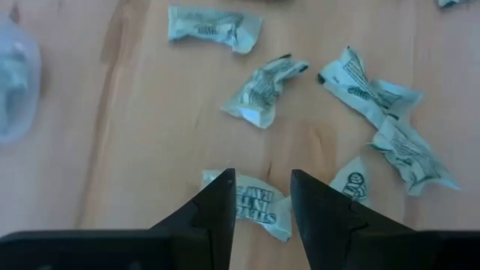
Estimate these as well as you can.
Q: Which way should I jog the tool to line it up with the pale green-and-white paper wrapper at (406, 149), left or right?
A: From what I can see, right.
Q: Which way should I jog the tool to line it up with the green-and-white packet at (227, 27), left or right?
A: From what I can see, left.
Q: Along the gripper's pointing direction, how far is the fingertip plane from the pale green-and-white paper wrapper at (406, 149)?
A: Around 0.030m to go.
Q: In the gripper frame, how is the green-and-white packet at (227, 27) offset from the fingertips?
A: You'd move 0.019m left, 0.068m up and 0.063m forward.
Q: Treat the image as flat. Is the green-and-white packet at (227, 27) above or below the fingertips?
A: In the image, the green-and-white packet at (227, 27) is above the fingertips.
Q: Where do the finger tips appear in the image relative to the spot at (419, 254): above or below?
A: The finger tips appear above the spot at (419, 254) in the image.
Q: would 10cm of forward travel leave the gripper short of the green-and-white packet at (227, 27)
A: no
